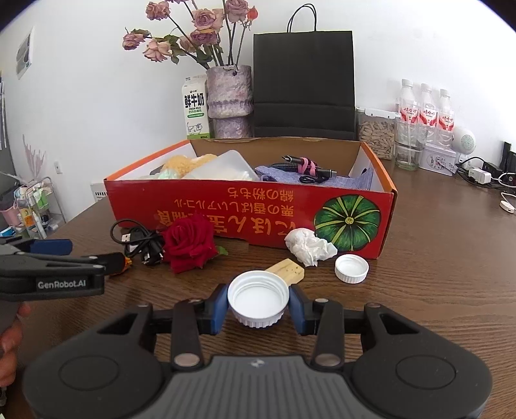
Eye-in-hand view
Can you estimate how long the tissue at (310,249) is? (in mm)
Around 39 mm long.
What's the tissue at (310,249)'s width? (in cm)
Around 2.5 cm across.
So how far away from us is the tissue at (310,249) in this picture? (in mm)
Estimated at 204 mm.
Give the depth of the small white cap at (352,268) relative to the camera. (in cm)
I'd say 20.0 cm.
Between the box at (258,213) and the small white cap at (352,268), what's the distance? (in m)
I'd say 0.098 m.
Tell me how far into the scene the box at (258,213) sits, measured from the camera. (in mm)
Maybe 220 mm.
